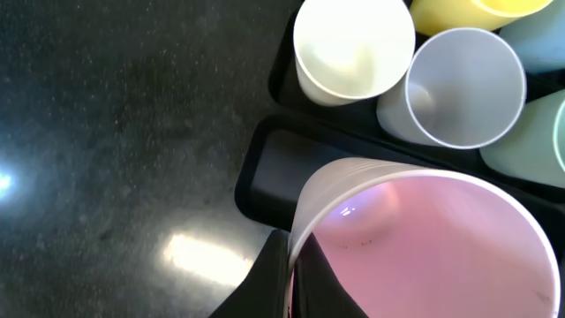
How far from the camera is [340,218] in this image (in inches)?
6.42

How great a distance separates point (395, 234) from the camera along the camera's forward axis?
0.146 m

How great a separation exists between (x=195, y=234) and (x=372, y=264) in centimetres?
16.6

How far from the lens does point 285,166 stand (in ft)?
0.845

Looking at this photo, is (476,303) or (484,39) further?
(484,39)

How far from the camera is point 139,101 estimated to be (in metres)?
0.258

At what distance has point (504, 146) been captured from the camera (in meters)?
0.219

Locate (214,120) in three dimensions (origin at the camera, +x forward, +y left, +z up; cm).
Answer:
(25.9, 5.5, 3.5)

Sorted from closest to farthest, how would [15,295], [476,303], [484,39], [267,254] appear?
[267,254], [476,303], [484,39], [15,295]

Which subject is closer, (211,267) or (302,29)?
(302,29)

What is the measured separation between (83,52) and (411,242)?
0.994 ft

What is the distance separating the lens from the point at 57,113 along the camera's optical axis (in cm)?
25.7

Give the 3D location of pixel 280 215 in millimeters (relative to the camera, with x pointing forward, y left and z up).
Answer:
(255, -4, -50)

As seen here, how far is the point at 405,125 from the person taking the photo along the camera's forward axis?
192 mm

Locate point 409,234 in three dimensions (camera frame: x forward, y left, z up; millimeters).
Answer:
(139, -65, -36)

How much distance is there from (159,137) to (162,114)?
0.069 ft

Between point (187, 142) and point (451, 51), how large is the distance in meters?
0.215

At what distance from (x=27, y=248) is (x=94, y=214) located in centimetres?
6.6

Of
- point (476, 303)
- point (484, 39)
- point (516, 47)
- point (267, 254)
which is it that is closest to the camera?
point (267, 254)

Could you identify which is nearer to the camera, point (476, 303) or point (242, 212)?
point (476, 303)

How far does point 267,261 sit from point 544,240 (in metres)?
0.079

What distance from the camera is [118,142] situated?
10.12 inches

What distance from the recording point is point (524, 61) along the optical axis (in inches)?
8.80
